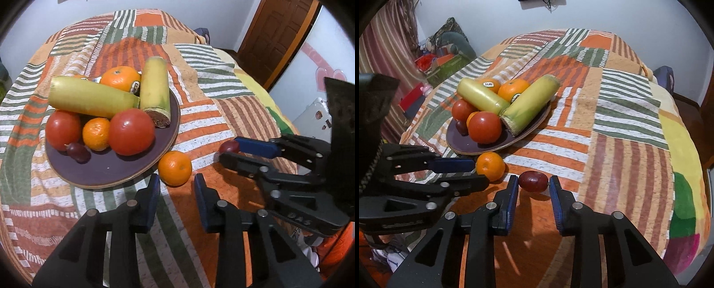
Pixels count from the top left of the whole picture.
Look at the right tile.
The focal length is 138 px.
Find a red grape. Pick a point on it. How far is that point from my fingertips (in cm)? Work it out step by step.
Where the fingertips would meet: at (533, 184), depth ≈ 12.9 cm
Red grape: at (533, 181), depth ≈ 11.2 cm
Ahead = object depth - fingertip depth = 11.2 - 12.9 = -1.7 cm
Right of the fingertips ≈ 0.0 cm
Down from the fingertips ≈ -0.7 cm
Total distance = √(ahead² + right² + down²) = √((-1.7)² + 0.0² + (-0.7)²) = 1.8 cm
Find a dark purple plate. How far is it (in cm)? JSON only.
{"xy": [492, 146], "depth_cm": 17.6}
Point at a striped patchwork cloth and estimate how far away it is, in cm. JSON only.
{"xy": [614, 133], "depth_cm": 16.6}
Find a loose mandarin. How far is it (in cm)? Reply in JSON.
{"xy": [490, 166], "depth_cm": 14.1}
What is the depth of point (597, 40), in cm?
38.0
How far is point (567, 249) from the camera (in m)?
0.090
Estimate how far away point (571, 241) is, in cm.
9.4
